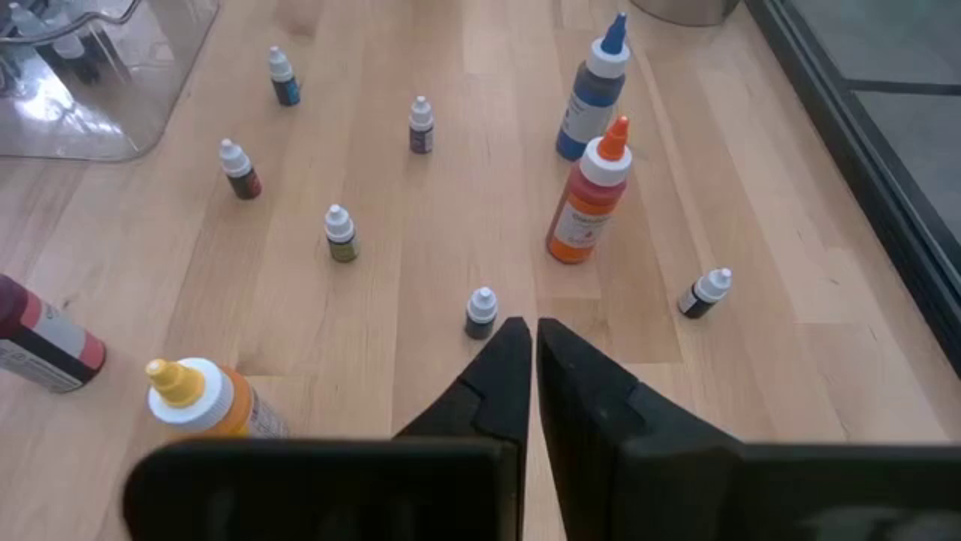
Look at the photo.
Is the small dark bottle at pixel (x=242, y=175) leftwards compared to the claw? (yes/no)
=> Yes.
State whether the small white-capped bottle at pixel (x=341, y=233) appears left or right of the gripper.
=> Left.
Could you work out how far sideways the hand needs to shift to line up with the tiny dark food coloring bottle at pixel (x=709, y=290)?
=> Right: 13.6 cm.
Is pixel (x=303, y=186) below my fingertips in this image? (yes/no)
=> No.
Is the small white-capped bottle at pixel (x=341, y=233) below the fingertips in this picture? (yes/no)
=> No.
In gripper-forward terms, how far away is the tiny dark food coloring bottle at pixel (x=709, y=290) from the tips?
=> Around 19.2 cm.
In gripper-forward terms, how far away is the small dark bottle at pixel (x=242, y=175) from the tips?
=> Around 24.4 cm.
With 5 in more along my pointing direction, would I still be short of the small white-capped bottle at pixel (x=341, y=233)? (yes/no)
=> Yes.
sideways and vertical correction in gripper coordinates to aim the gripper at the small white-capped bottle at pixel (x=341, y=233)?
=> Left: 9.9 cm; down: 3.4 cm.
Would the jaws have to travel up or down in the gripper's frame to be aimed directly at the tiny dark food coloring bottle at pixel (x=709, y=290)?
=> Down.
